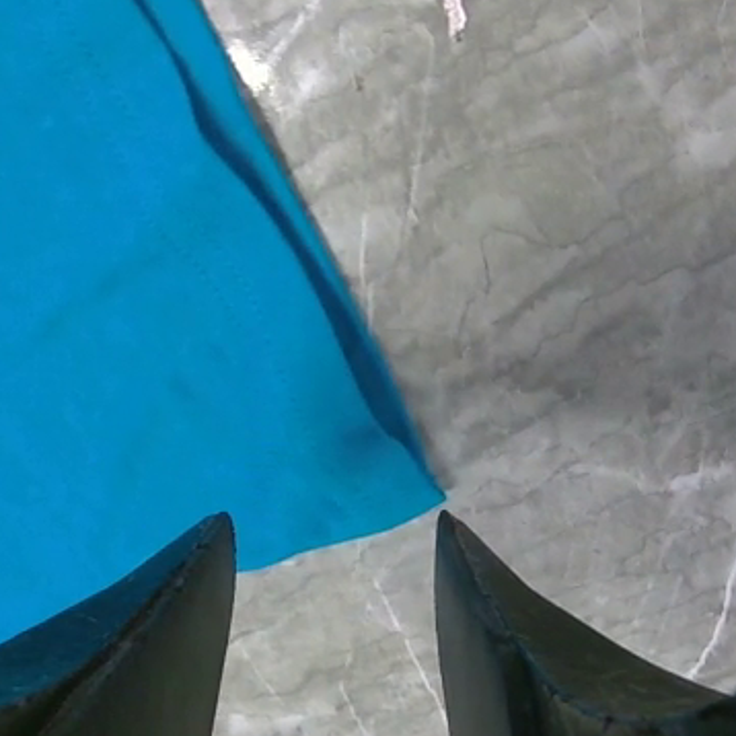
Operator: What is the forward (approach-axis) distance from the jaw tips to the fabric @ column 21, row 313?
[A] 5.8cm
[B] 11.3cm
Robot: A
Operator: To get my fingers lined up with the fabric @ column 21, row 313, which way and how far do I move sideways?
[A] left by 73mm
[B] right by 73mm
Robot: A
